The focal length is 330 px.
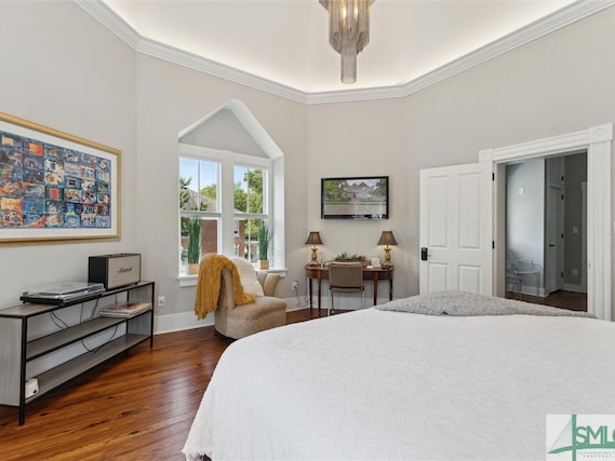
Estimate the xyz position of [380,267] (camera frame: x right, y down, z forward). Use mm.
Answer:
(969, 484, 4387)

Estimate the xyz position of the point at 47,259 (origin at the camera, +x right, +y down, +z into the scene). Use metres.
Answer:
(-1.93, 0.22, 2.50)

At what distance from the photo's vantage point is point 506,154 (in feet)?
11.2

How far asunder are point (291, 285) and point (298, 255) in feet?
1.44

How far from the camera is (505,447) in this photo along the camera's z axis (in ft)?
2.28

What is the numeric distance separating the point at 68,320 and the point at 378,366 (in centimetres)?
267

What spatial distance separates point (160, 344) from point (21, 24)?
277cm

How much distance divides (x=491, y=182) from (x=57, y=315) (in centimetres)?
415

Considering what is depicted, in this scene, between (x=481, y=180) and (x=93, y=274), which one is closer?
(x=93, y=274)

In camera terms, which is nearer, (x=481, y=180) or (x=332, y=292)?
(x=481, y=180)

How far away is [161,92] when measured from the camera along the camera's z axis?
3662 mm

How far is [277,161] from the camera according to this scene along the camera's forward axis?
475 centimetres

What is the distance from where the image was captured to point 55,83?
2.59 m

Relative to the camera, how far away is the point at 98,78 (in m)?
3.02

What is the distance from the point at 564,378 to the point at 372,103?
4.23 m

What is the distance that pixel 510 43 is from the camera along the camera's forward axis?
11.0 ft

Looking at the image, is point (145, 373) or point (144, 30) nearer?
point (145, 373)

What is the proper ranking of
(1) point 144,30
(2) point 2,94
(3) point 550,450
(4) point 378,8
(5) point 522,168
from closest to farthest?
(3) point 550,450 < (2) point 2,94 < (1) point 144,30 < (4) point 378,8 < (5) point 522,168

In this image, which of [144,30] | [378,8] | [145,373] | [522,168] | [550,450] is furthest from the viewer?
[522,168]

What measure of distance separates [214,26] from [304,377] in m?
4.07

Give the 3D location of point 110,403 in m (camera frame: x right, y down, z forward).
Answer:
(-1.28, 1.13, 2.19)

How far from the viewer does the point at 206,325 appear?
3950 millimetres

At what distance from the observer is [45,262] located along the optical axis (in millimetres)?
2496
